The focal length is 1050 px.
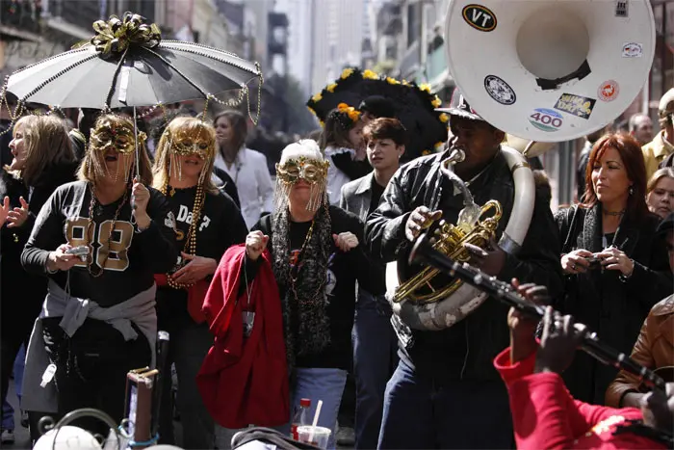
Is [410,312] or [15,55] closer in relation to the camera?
[410,312]

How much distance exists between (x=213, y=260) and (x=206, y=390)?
0.77 m

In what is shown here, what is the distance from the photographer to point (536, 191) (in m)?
4.04

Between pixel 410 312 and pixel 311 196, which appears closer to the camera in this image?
pixel 410 312

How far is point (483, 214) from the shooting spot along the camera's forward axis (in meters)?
3.97

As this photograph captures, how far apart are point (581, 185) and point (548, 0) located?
3.39 m

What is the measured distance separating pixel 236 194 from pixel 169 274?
117 cm

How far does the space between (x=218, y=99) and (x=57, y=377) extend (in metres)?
1.52

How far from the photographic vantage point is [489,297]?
3.92 m

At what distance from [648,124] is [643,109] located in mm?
5225

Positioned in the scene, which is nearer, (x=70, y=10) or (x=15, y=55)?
(x=15, y=55)

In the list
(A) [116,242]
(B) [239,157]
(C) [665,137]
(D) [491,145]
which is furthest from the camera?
(B) [239,157]

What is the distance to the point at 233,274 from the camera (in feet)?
16.5

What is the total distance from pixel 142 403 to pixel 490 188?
153cm

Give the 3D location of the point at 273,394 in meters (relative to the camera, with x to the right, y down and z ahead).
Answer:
(-0.29, 0.79, 4.89)

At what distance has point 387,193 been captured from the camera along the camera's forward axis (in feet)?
14.1

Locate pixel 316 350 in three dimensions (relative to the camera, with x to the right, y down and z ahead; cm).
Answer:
(-10, 59, 499)

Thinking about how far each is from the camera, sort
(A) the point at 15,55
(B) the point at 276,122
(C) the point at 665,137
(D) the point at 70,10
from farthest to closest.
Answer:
1. (B) the point at 276,122
2. (D) the point at 70,10
3. (A) the point at 15,55
4. (C) the point at 665,137

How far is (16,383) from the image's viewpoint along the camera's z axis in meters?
6.77

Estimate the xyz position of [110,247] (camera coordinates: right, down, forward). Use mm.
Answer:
(-1082, 106, 5012)

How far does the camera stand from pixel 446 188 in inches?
160

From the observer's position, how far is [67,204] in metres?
5.11

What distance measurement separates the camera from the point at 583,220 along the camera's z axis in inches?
198
